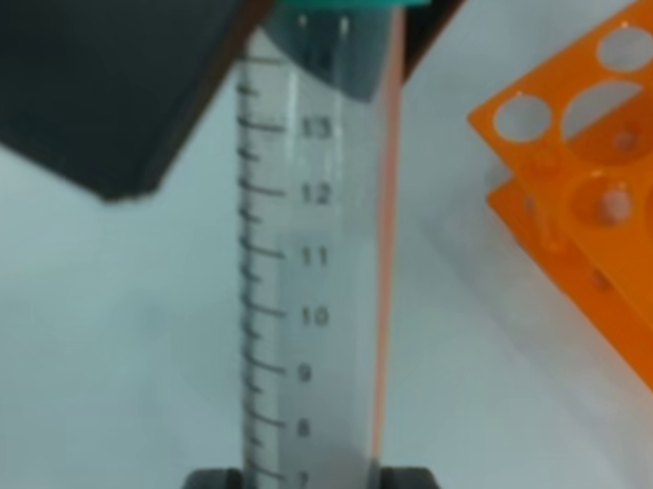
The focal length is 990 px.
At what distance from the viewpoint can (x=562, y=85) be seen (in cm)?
30.1

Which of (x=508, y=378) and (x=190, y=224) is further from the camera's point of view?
(x=190, y=224)

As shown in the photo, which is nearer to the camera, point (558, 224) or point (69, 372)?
point (558, 224)

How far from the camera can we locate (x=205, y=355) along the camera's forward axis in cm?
35.6

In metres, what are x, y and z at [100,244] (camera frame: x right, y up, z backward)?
(-0.089, 0.000, -0.390)

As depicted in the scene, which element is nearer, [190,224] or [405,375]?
[405,375]

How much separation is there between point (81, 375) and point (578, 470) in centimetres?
18.0

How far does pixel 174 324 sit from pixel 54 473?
0.068m

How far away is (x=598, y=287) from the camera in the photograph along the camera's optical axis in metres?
0.325

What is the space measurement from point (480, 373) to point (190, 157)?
0.146 m

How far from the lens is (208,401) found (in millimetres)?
348

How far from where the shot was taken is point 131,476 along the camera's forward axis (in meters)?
0.344

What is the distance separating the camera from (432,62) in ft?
1.265

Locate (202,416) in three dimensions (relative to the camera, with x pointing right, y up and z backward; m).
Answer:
(-0.044, -0.060, -0.347)

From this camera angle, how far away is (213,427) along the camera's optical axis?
1.126ft

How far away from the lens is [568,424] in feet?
1.027

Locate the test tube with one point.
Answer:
(316, 270)

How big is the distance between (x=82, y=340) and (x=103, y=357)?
1.2 cm
